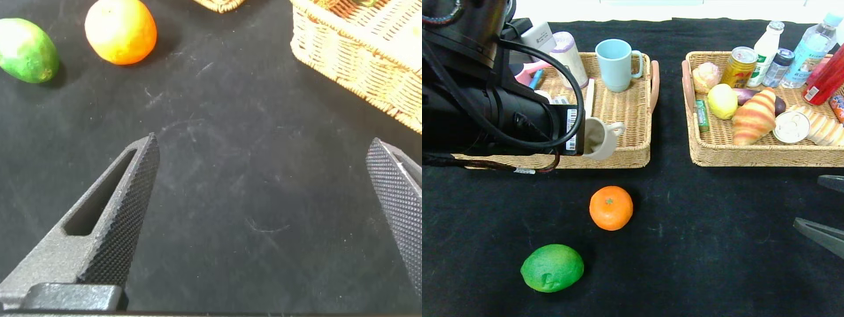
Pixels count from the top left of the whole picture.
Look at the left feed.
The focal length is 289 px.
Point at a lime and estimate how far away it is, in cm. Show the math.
Position in the image: (21, 51)
Edges: (6, 72), (39, 27)
Apparent size = √((39 − 6)² + (72 − 27)²) = 56 px
Actual size ≈ 6.3 cm
Depth = focal length × actual size ÷ apparent size = 289 × 6.3 ÷ 56 = 32.5 cm
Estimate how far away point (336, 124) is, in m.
0.261
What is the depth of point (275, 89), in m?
0.286
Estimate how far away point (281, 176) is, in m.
0.254
